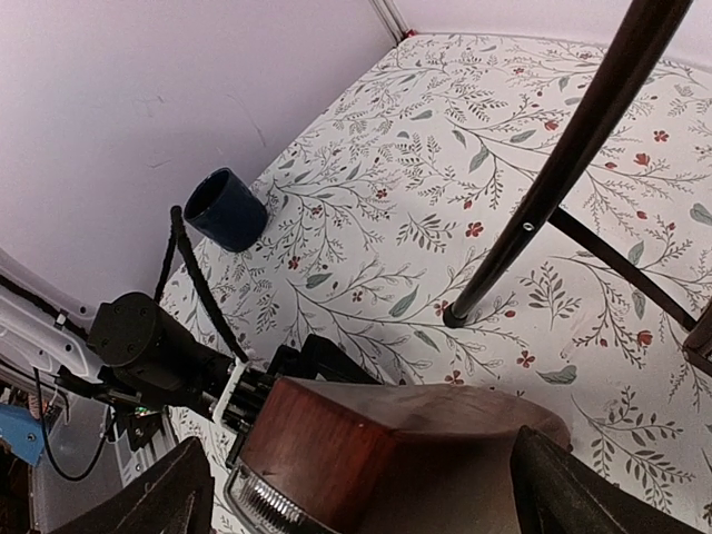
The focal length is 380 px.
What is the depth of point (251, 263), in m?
0.48
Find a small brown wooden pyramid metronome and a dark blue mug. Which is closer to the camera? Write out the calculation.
Small brown wooden pyramid metronome: pixel (342, 458), depth ≈ 6.9 cm
Dark blue mug: pixel (220, 210), depth ≈ 44.6 cm
Comparison: 6.9 < 44.6
Closer: small brown wooden pyramid metronome
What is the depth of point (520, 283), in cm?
27.8
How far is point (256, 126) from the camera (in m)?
0.63
